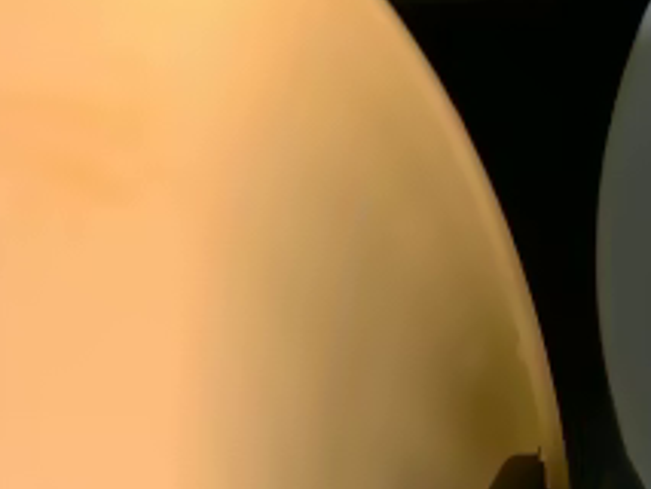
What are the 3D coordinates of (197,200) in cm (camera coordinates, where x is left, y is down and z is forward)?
(1.5, -0.6, 13.0)

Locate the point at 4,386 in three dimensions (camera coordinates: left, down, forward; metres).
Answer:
(0.041, 0.019, 0.146)

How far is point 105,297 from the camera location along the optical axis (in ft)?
0.457

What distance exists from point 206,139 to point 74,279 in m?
0.028

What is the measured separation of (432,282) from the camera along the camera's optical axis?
0.109 meters

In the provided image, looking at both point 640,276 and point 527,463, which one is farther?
point 640,276

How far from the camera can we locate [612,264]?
0.140 metres

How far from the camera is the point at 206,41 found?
0.125 metres

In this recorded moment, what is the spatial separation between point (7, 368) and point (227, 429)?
3.4 centimetres

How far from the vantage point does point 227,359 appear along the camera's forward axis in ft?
0.425

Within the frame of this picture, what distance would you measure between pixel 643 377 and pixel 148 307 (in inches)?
2.70

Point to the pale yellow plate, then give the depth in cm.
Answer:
(47, 215), 14.3 cm

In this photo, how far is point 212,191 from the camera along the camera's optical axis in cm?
12.9

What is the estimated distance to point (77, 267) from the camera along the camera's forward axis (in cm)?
14.1

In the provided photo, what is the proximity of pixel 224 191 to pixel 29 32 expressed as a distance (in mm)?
36

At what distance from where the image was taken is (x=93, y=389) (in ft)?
0.459
